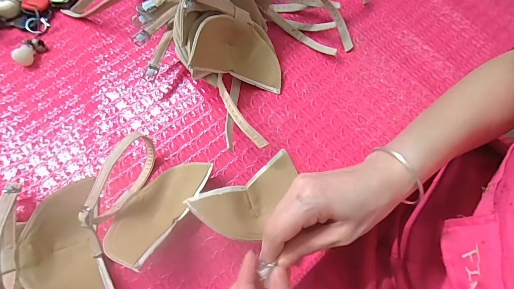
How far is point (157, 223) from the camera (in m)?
0.249
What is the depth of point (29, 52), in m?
0.352
